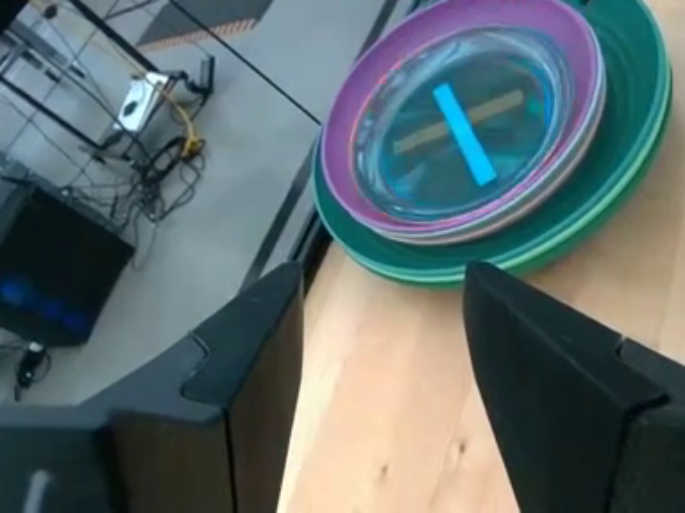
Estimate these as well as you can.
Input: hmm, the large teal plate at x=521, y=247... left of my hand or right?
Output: It's right for the large teal plate at x=521, y=247.
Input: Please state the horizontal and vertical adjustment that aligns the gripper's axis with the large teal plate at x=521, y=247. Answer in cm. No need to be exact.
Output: The gripper should go 9 cm right and 8 cm down.
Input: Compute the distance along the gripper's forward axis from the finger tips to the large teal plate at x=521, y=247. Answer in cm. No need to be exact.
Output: Approximately 20 cm.
